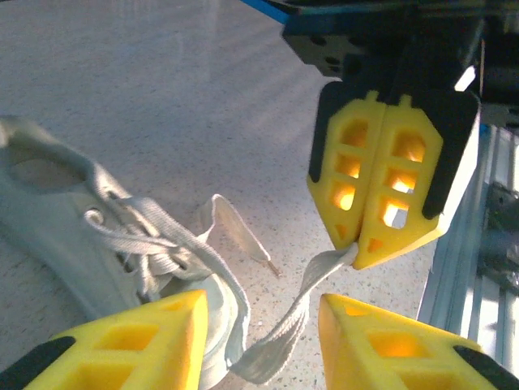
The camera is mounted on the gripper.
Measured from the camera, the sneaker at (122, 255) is 216 mm away.
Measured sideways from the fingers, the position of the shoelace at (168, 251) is 69 mm left.
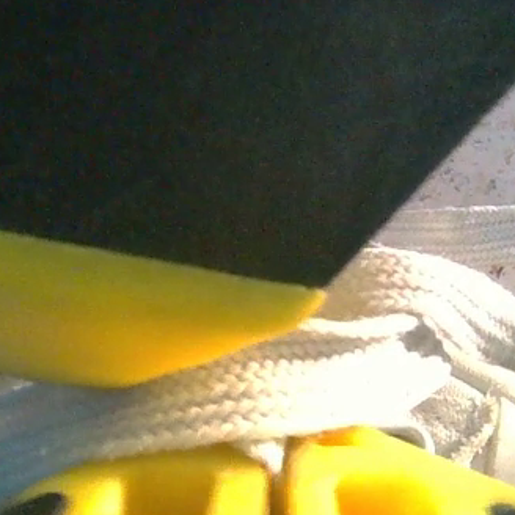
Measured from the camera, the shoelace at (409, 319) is 86 mm away.
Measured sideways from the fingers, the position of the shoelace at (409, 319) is 18 mm right.
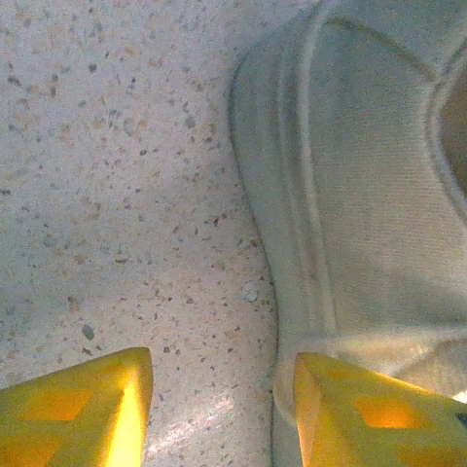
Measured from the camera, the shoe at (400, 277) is 105 mm away.
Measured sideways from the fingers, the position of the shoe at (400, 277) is 49 mm right.
